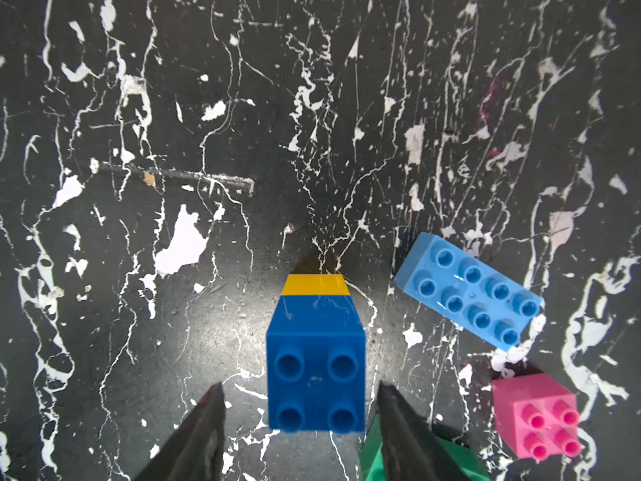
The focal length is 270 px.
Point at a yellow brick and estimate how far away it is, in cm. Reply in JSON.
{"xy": [316, 285], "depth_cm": 13.4}
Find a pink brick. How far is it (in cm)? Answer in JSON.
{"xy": [534, 417], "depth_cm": 13.9}
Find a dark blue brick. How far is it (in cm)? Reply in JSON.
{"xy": [316, 366], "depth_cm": 8.2}
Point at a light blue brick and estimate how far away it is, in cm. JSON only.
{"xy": [468, 290], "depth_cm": 13.8}
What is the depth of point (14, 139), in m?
0.157
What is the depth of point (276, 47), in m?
0.146
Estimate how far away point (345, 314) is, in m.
0.099
